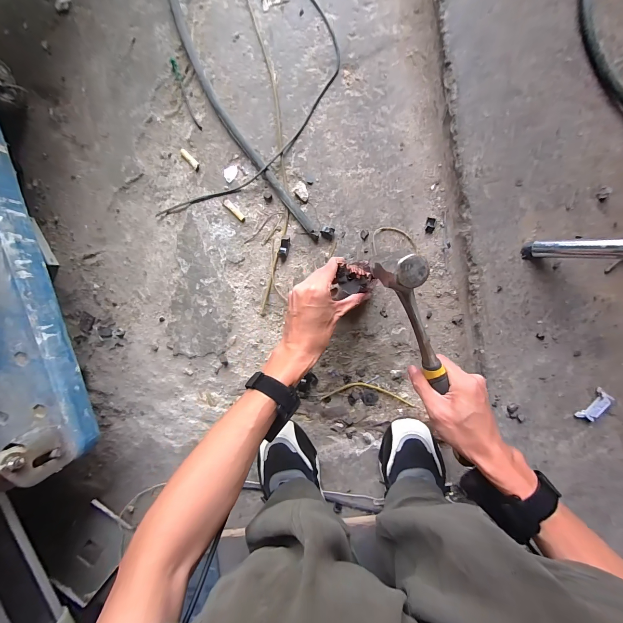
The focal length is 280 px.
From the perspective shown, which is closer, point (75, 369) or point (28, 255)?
point (28, 255)

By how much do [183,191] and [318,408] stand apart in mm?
447

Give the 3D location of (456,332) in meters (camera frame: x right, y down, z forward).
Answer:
(0.242, 0.035, 0.470)

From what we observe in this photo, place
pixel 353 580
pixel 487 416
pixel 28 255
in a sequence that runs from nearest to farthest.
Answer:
pixel 353 580, pixel 487 416, pixel 28 255

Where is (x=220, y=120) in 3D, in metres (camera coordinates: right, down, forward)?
(-0.146, -0.306, 0.450)

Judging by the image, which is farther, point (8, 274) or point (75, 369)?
point (75, 369)

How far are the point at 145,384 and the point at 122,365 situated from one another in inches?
2.13

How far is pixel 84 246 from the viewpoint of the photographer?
1.566 ft

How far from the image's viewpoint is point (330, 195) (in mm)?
455

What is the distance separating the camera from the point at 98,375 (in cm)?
51.6

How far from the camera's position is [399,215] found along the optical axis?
45.6 centimetres

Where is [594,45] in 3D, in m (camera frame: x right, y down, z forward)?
(0.371, -0.349, 0.367)

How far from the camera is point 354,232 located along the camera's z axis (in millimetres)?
460

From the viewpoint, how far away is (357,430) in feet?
1.693

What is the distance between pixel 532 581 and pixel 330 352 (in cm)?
36.7

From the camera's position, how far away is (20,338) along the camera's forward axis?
36.3cm

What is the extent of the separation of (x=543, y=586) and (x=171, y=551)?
26.7 centimetres

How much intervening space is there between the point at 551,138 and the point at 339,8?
1.204ft

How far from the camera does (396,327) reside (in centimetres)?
47.5

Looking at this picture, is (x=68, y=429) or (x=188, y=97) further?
(x=188, y=97)

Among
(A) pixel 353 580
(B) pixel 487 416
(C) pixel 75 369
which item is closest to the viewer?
(A) pixel 353 580

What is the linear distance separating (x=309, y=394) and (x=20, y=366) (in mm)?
414

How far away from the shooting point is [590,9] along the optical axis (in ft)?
1.190
